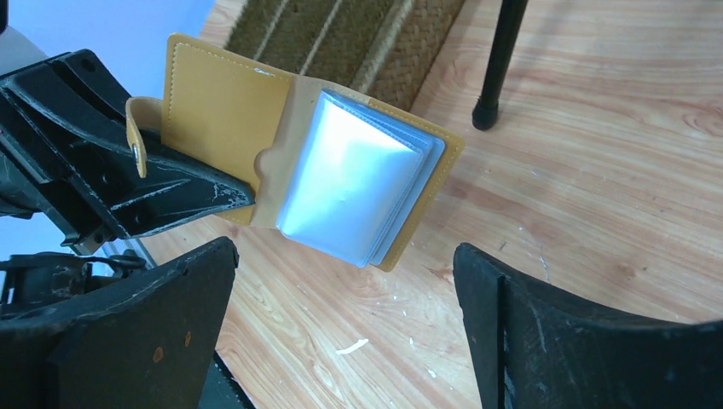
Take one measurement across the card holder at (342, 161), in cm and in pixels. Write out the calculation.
Actual size: about 16.2 cm
Edges: (131, 99), (428, 203)
Size in the image = sqrt((428 - 131)^2 + (203 - 99)^2) = 315 px
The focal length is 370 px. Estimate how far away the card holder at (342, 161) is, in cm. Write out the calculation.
Depth = focal length * actual size / size in the image = 370 * 16.2 / 315 = 19.0 cm
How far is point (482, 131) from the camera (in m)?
0.286
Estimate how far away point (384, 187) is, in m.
0.195
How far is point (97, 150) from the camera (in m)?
0.197
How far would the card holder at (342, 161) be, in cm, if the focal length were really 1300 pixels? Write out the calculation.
Depth = focal length * actual size / size in the image = 1300 * 16.2 / 315 = 66.9 cm
